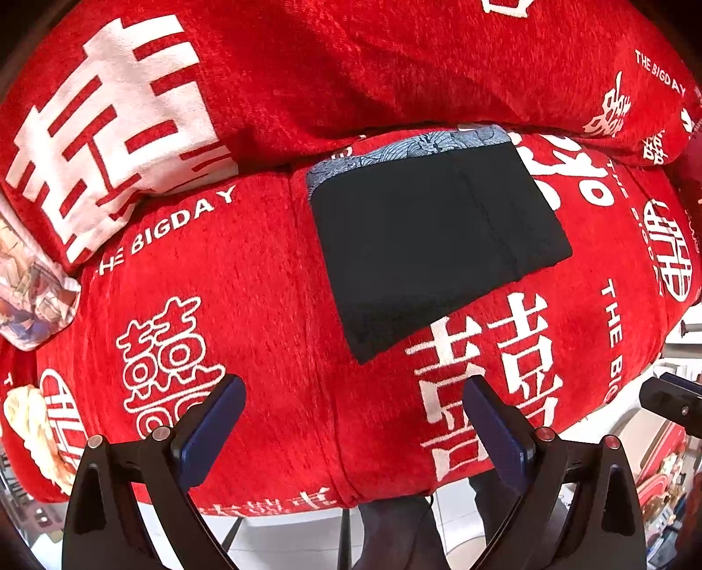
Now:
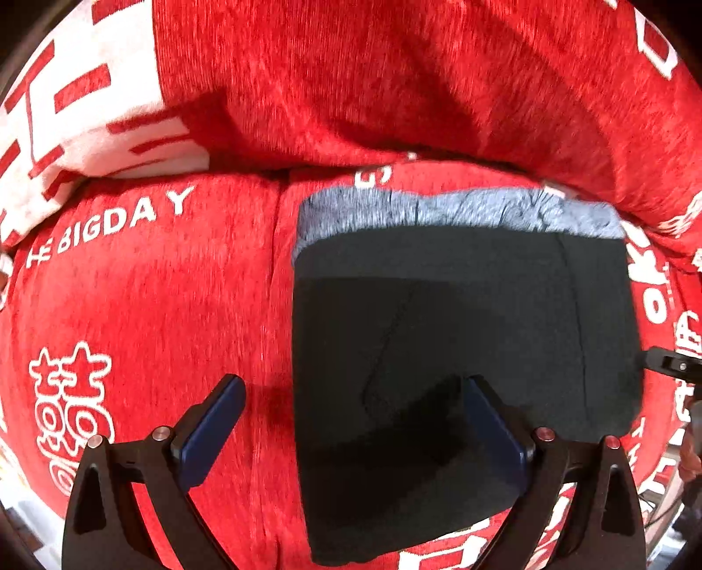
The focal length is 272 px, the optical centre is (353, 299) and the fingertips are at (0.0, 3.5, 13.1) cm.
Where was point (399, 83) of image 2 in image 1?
[340, 101]
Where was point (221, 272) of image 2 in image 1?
[266, 228]
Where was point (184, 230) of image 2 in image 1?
[236, 210]
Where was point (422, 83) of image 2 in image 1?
[352, 97]
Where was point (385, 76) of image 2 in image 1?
[332, 99]
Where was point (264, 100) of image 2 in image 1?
[272, 127]
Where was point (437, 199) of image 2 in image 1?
[370, 153]
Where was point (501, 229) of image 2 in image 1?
[409, 158]
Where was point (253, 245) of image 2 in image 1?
[282, 209]
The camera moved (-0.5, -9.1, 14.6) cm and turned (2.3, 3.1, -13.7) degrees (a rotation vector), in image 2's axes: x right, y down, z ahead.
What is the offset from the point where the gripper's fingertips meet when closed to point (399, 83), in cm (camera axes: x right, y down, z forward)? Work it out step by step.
Same point in image 1: (340, 101)
Lens distortion: too large to triangulate
Depth ≈ 14.2 cm
Right of the camera ≈ 3.2 cm
Down from the camera ≈ -15.0 cm
Offset = (right, down, depth) − fingertips = (3.2, -15.0, 14.2) − (0.0, 3.5, 13.1) = (3.2, -18.5, 1.1) cm
Is that point where the fingertips would close? no
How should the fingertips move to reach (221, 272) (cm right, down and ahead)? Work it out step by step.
Same point in image 1: (266, 228)
Lens distortion: too large to triangulate
Depth ≈ 20.3 cm
Right of the camera ≈ -10.7 cm
Down from the camera ≈ -2.2 cm
Offset = (right, down, depth) − fingertips = (-10.7, -2.2, 20.3) − (0.0, 3.5, 13.1) = (-10.7, -5.7, 7.2) cm
Is that point where the fingertips would close? no
